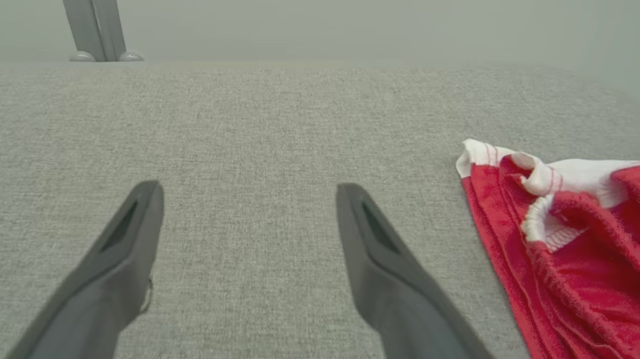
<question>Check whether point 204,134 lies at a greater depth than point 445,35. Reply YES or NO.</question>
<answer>NO</answer>
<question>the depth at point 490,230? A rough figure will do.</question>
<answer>0.22m</answer>
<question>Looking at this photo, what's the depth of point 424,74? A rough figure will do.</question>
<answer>0.35m</answer>
